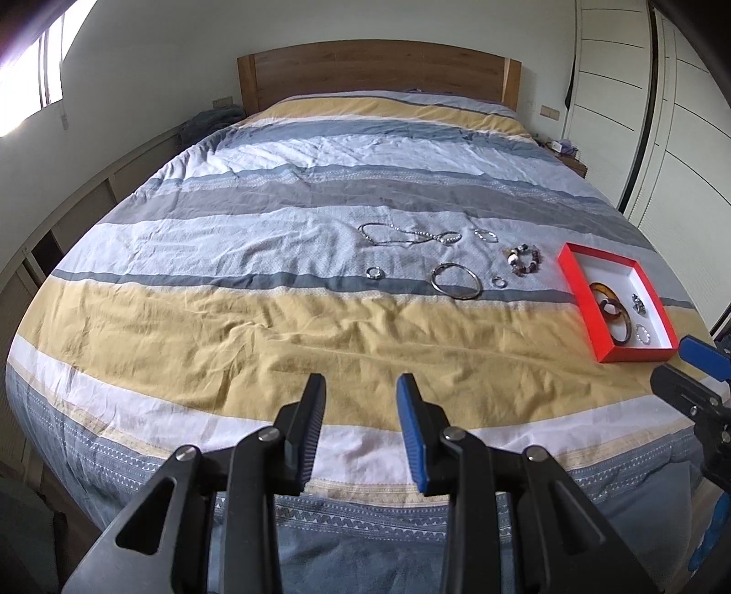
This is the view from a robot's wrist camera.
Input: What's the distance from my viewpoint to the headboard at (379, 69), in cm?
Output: 127.6
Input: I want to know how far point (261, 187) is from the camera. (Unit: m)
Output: 0.569
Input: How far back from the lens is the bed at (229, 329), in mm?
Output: 303
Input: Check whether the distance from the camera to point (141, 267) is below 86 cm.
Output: yes
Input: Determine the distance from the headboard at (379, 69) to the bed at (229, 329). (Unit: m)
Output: 1.814
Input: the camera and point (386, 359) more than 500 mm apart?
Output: no
